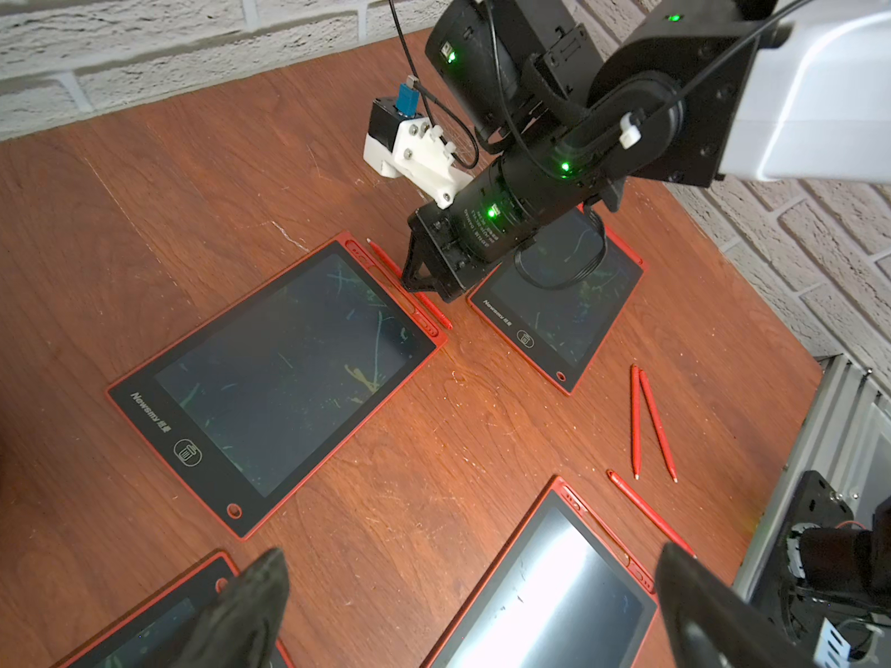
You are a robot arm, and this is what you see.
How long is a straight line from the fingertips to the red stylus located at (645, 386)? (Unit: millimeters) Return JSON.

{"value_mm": 370}

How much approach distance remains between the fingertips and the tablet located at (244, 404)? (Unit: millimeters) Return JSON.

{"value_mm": 179}

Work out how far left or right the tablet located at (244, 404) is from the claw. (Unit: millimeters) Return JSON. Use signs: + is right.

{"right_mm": -181}

